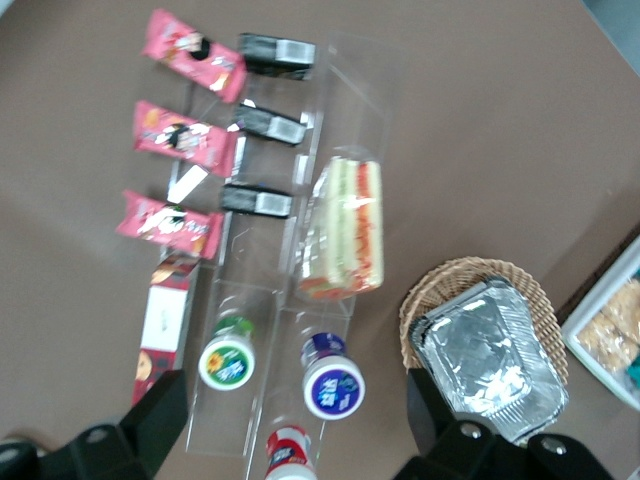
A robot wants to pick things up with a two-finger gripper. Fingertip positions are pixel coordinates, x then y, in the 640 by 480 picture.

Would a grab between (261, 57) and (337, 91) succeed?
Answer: No

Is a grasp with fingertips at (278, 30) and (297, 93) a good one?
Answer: Yes

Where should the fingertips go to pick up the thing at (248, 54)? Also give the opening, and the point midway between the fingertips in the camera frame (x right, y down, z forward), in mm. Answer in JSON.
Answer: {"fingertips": [[276, 96], [285, 26]], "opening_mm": 73, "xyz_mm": [-46, -190, 408]}

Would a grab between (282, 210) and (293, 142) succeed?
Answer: No

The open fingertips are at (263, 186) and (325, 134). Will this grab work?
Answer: No

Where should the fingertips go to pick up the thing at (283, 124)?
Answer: [[265, 151], [277, 106]]

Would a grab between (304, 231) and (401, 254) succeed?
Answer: Yes

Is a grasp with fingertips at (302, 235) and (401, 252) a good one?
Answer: Yes

